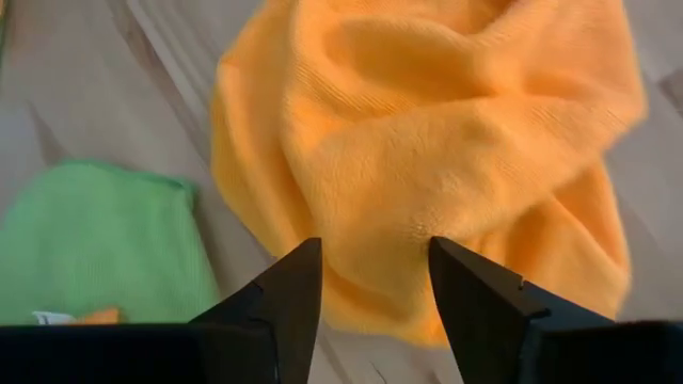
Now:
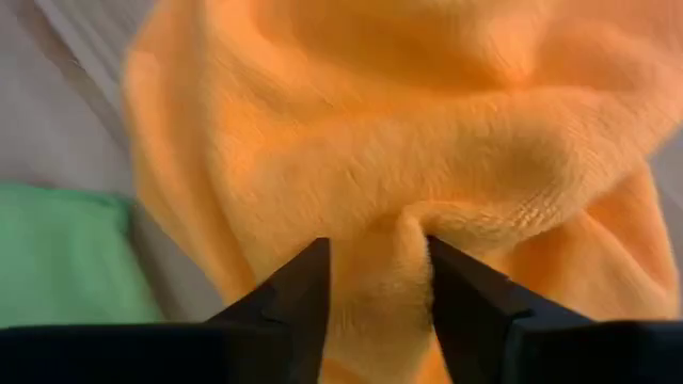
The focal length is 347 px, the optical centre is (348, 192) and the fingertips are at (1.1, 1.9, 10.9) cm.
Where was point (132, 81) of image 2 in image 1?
[223, 88]
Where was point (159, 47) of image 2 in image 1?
[243, 64]
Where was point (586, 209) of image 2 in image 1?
[555, 194]
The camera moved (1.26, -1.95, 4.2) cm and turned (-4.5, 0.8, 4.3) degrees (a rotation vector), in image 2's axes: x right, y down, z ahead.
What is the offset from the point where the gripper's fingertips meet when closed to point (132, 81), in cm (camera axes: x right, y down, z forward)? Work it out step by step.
Same point in image 1: (223, 88)
Lens distortion: small
Corrected for the turn = (223, 88) rotated by (4.5, -0.8, -4.3) degrees = (205, 67)
Disparity in x = 205 − 132 = 73 px
Pixels from centre = 205 − 348 = -143 px
Depth = (focal length × move right − pixels from centre × move ahead) ÷ disparity = (347 × 1.26 − (-143) × 4.2) ÷ 73 = (437.22 − (-600.6)) ÷ 73 = 1037.82 ÷ 73 = 14.2 cm
Right of the camera = (x − centre x) × depth ÷ focal length = (132 − 348) × 14.2 ÷ 347 = -8.8 cm
Down from the camera = (y − centre y) × depth ÷ focal length = (81 − 192) × 14.2 ÷ 347 = -4.5 cm
Offset = (right, down, depth) − fingertips = (-8.8, -4.5, 14.2) − (1.1, 1.9, 10.9) = (-9.9, -6.4, 3.3) cm
Between the fingers? no
